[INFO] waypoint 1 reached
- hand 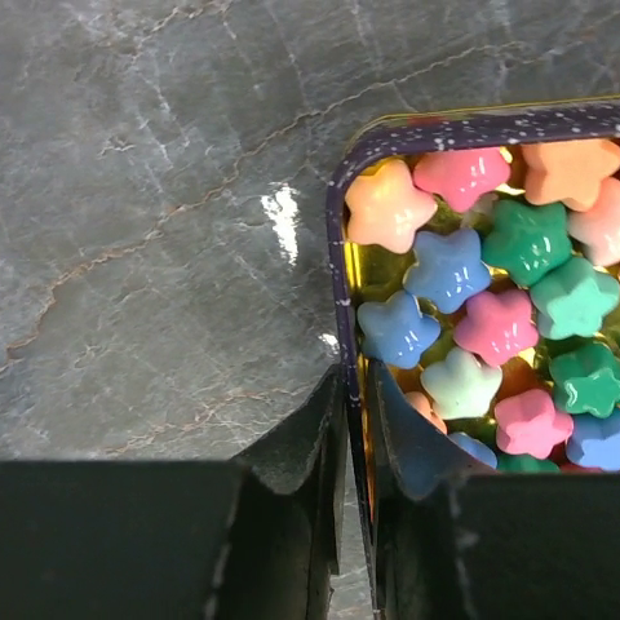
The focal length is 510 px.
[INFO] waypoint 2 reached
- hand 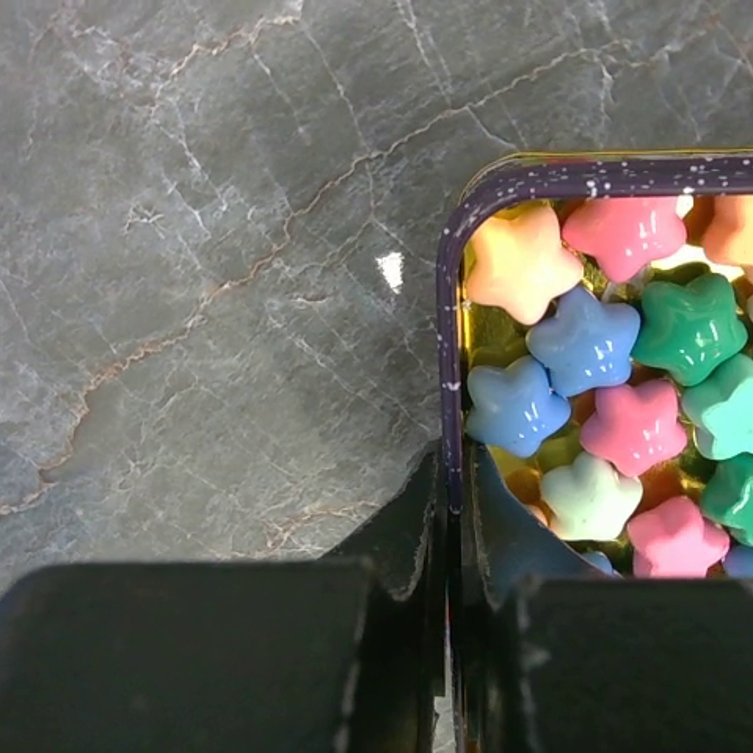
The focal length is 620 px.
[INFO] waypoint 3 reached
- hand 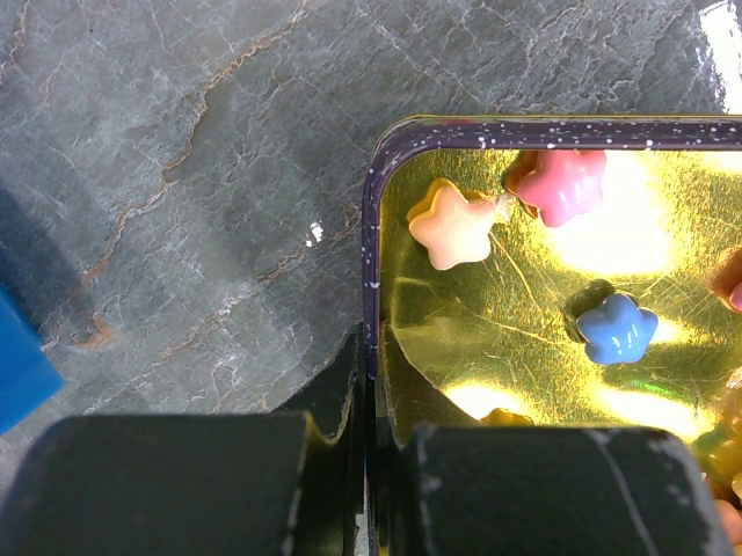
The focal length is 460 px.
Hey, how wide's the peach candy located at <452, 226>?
0.023 metres.

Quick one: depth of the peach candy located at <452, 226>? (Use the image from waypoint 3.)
0.133 metres.

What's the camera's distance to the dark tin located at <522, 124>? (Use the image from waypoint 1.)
0.100 metres.

